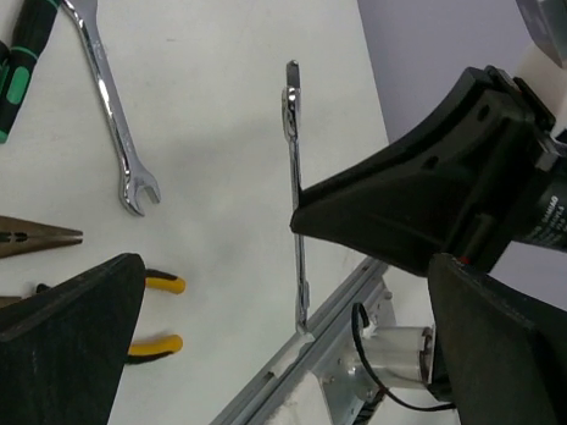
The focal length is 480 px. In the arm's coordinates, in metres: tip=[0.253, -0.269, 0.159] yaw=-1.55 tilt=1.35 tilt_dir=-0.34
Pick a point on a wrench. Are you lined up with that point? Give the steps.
Wrench: pixel (82, 6)
Spot straight below the gripper: (10, 293)
Offset right in the picture ≈ 0.013 m
Offset up in the picture ≈ 0.174 m
Picture right, in the arm's axes = (cos(yaw), sin(yaw)) = (cos(-1.55), sin(-1.55)) = (0.021, -1.000)
Picture up, in the arm's axes = (-sin(yaw), cos(yaw)) = (1.000, 0.021)
Move = offset right × picture right + offset up × picture up = 0.013 × (0.021, -1.000) + 0.174 × (1.000, 0.021) = (0.174, -0.009) m
New position = tip + move = (0.253, -0.269) + (0.174, -0.009) = (0.427, -0.278) m
Distance to move = √(0.174² + (-0.009)²) = 0.174 m
Lined up (within 0.02 m)? 0.174 ≥ 0.02, so no
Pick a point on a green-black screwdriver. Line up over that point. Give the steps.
Green-black screwdriver: pixel (33, 28)
Spot straight below the gripper: (10, 293)
Offset right in the picture ≈ -0.018 m (measured parallel to the ground, though from here the point appears right of the landing spot)
Offset up in the picture ≈ 0.135 m
Picture right, in the arm's axes = (cos(yaw), sin(yaw)) = (cos(-1.55), sin(-1.55)) = (0.021, -1.000)
Picture up, in the arm's axes = (-sin(yaw), cos(yaw)) = (1.000, 0.021)
Move = offset right × picture right + offset up × picture up = -0.018 × (0.021, -1.000) + 0.135 × (1.000, 0.021) = (0.135, 0.021) m
New position = tip + move = (0.253, -0.269) + (0.135, 0.021) = (0.388, -0.248) m
Distance to move = √(0.135² + 0.021²) = 0.137 m
Lined up to begin with (within 0.02 m)? 0.137 ≥ 0.02, so no
